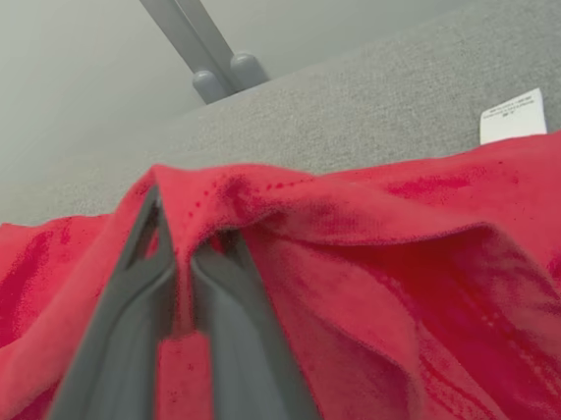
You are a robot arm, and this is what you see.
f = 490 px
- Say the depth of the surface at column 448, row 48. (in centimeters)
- Close to 32.5 centimeters.
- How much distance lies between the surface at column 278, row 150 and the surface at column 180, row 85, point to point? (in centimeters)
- Approximately 47.0 centimeters.
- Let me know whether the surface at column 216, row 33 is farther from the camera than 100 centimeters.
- no
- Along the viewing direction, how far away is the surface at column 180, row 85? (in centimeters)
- Around 74.1 centimeters.
